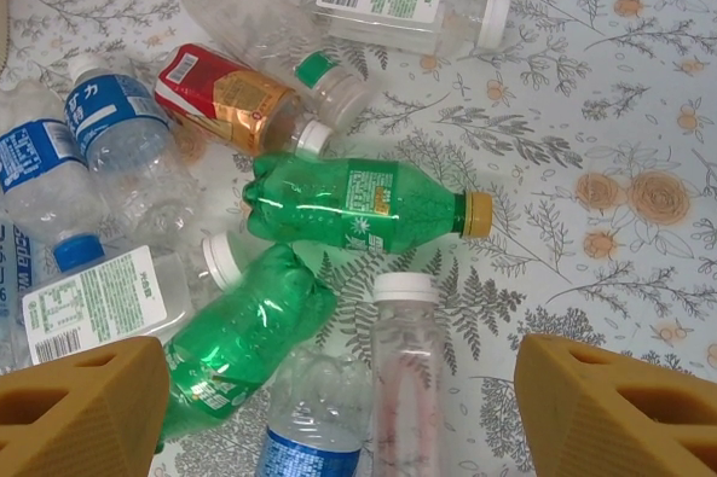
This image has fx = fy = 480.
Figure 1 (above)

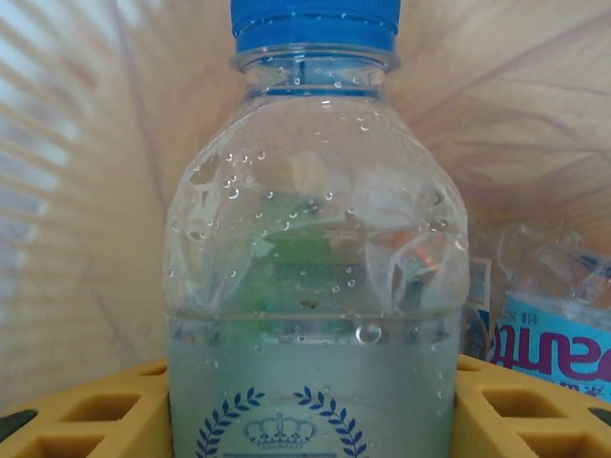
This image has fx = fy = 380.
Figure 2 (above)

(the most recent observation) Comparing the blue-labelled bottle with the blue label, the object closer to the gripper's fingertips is the blue-labelled bottle.
